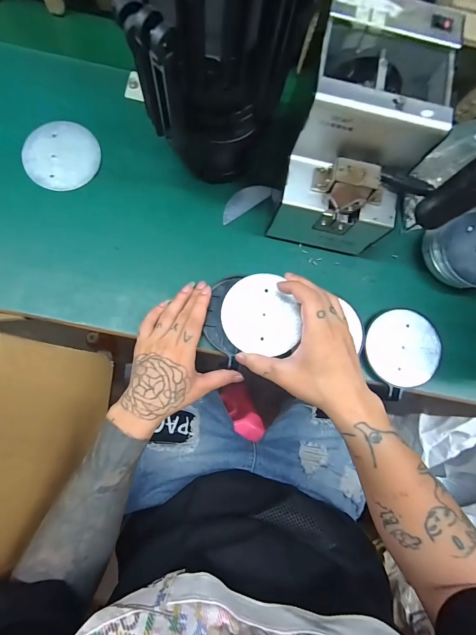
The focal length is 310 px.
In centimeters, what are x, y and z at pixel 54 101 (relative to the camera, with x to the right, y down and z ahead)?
(-24.5, -28.3, 40.9)

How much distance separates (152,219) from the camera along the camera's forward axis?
399 millimetres

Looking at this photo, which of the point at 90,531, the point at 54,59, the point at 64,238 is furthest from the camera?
the point at 54,59

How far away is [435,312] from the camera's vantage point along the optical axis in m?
0.424

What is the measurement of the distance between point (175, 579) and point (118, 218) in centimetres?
39.9

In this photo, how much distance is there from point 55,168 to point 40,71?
0.487 feet

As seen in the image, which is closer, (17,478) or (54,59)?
(17,478)

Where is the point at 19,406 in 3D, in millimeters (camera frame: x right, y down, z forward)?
(-228, 93, 295)

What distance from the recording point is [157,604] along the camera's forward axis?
0.220 metres

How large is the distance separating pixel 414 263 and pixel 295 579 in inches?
15.97

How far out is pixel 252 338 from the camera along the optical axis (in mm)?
345

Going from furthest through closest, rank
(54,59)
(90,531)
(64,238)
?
(54,59), (64,238), (90,531)

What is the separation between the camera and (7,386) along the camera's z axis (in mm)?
286

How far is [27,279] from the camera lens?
36.1 centimetres

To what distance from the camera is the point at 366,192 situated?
326 mm

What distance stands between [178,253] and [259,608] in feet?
1.249

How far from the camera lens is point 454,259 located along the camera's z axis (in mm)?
396

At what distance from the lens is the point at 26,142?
15.09 inches

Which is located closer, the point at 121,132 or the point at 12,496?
the point at 12,496

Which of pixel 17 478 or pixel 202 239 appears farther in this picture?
pixel 202 239

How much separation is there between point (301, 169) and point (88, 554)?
1.479 ft

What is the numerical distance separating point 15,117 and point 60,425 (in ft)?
1.292

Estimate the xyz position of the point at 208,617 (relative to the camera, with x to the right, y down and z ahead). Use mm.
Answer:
(-24, 241, 225)
